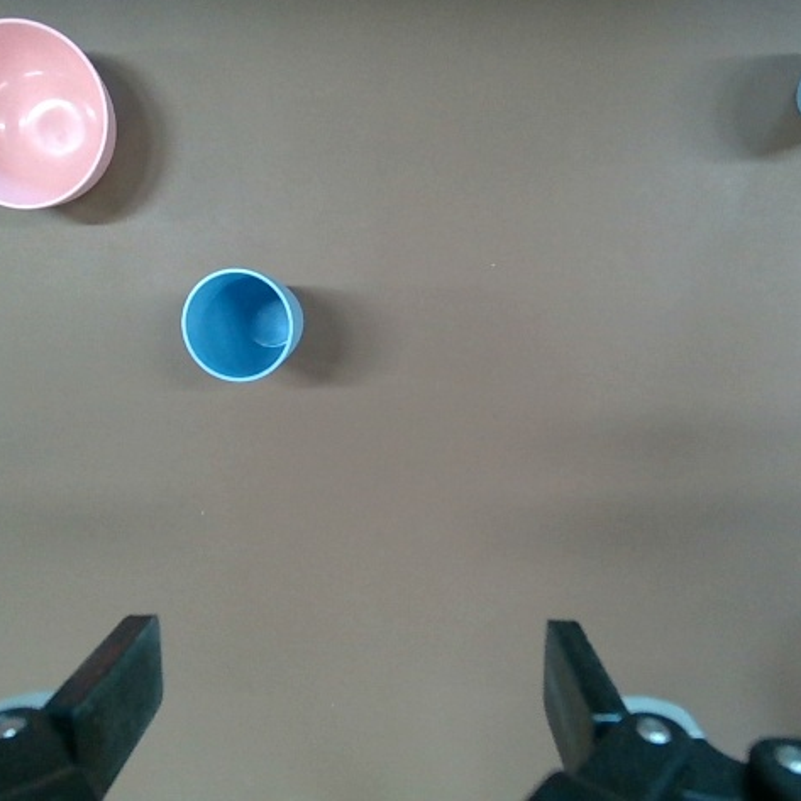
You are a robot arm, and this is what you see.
Measured at the fingertips, my distance to the blue cup at pixel 241,322 is 16.8 inches.
